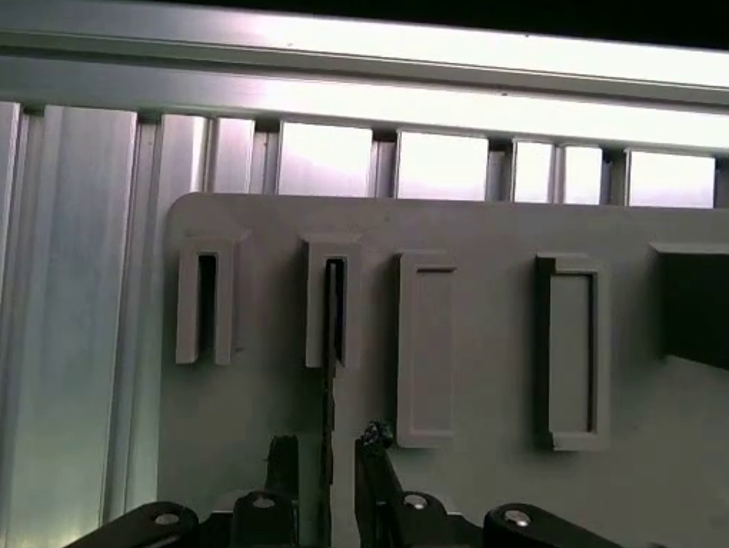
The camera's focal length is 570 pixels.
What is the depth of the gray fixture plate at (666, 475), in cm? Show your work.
Physical size ≈ 9.5 cm
Edges: (453, 503), (461, 204)
Apparent size = √((461 - 453)² + (503 - 204)²) = 299 px
Depth = focal length × physical size / apparent size = 570 × 9.5 / 299 = 18.1 cm
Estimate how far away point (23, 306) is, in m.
0.18
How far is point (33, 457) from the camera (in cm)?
18.3
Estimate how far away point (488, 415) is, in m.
0.18
